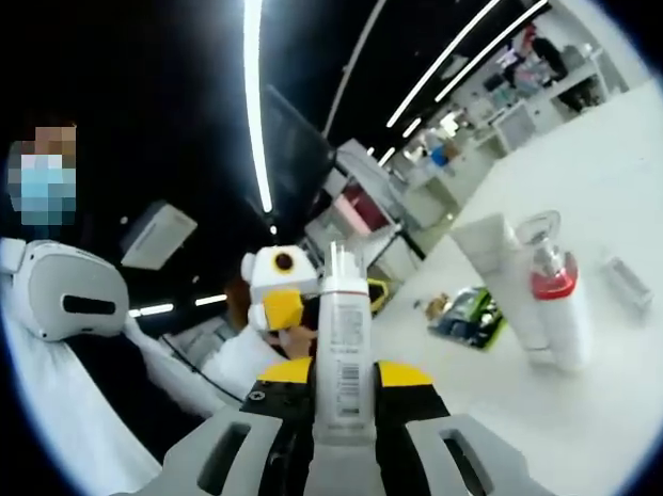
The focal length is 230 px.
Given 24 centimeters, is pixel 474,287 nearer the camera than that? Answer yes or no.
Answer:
no
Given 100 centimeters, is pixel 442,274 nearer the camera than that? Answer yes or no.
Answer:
yes
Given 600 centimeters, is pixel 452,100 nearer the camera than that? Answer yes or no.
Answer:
yes
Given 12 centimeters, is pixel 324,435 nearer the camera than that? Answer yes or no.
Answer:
yes
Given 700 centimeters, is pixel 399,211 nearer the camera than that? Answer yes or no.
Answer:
yes
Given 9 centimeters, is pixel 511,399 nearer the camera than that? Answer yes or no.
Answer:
no
